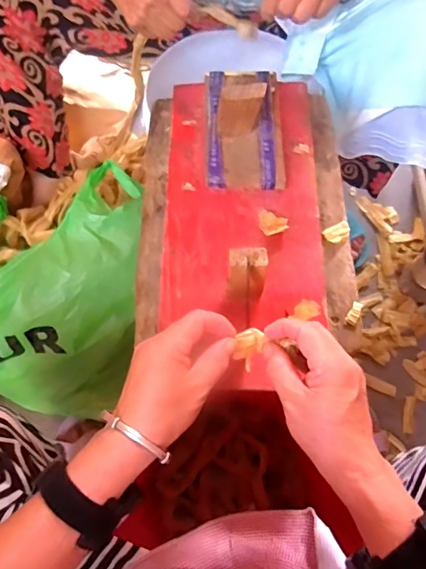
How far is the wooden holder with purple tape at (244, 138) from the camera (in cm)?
47.1
